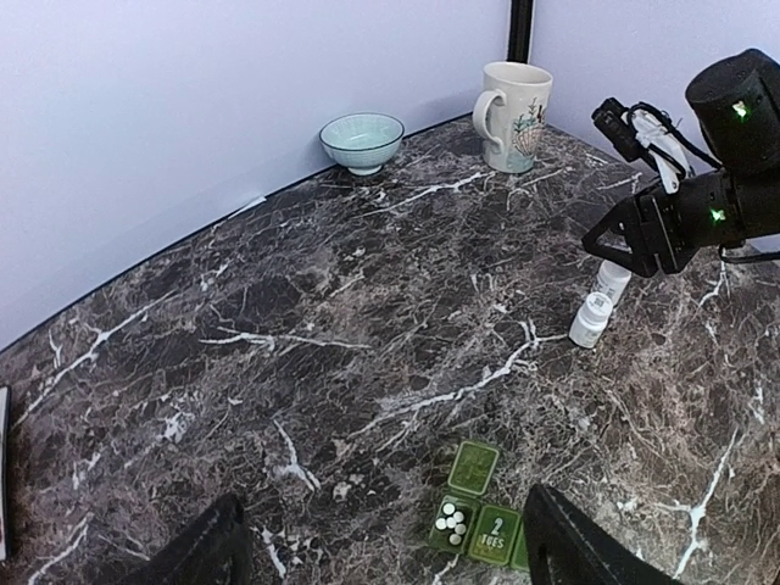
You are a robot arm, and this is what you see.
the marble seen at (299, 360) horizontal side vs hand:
Left
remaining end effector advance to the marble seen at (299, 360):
25.0 cm
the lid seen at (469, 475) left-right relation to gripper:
Right
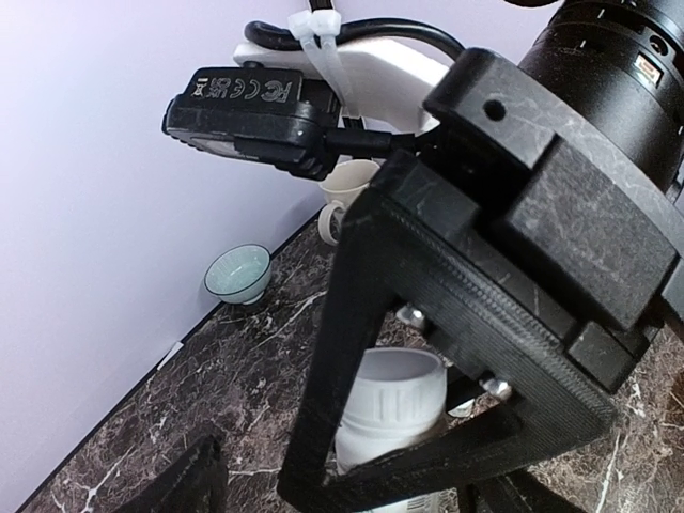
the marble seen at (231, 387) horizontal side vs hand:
Left
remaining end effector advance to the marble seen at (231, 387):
28.8 cm
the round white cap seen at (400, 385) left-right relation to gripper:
Right
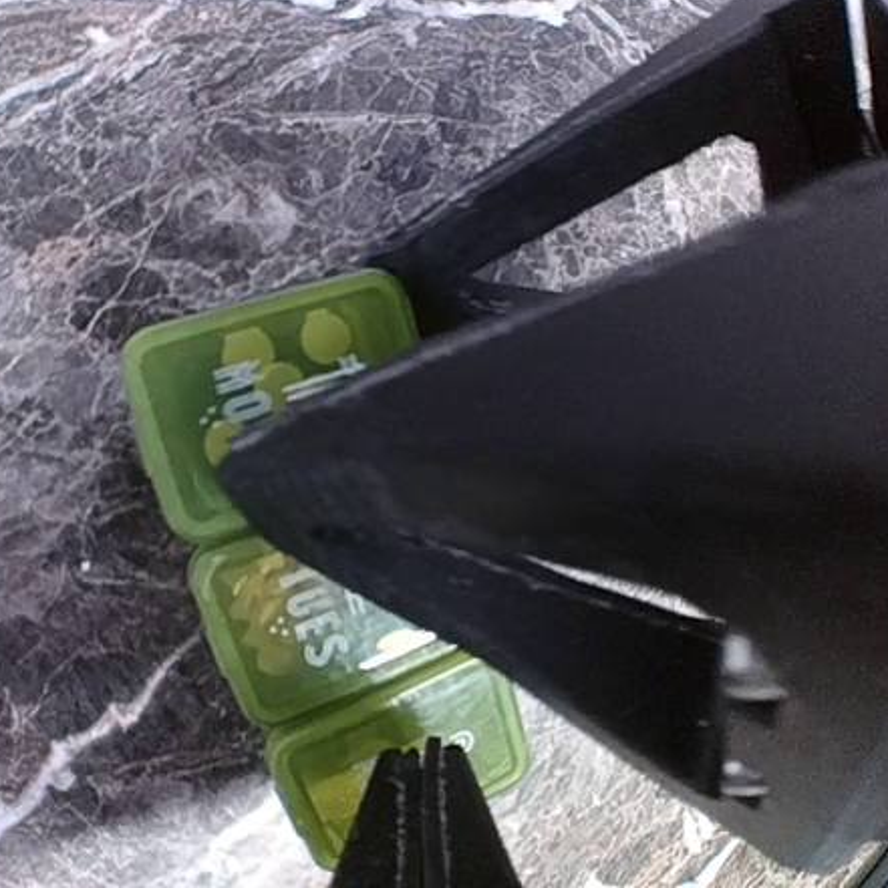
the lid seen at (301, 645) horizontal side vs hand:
Left
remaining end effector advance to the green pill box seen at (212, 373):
2.3 cm
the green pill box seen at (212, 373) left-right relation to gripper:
Left
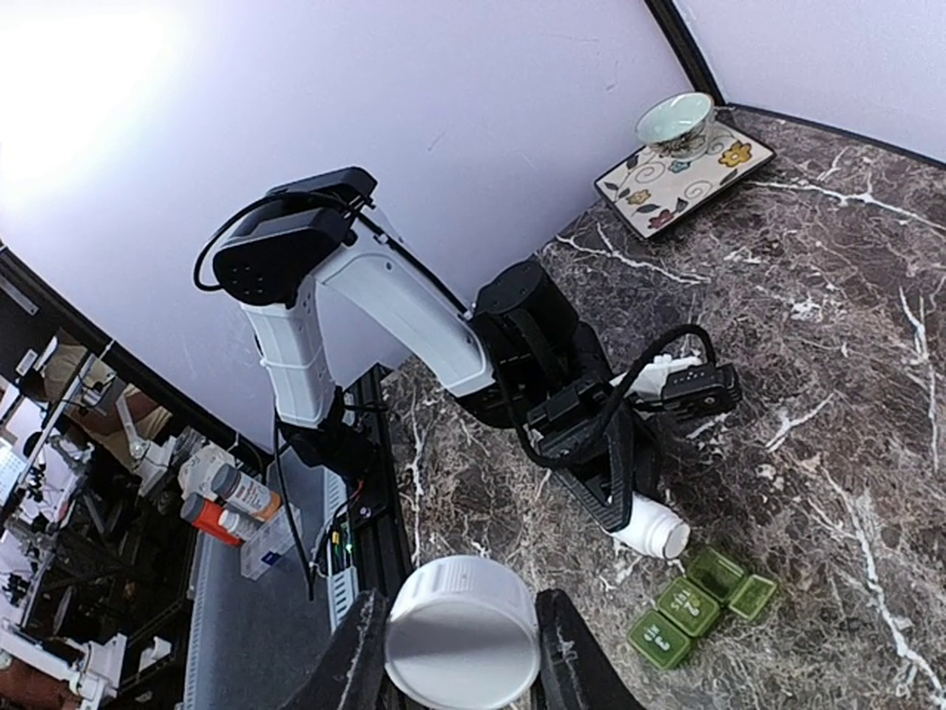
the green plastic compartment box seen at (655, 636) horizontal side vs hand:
Right
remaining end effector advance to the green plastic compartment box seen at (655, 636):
11.4 cm
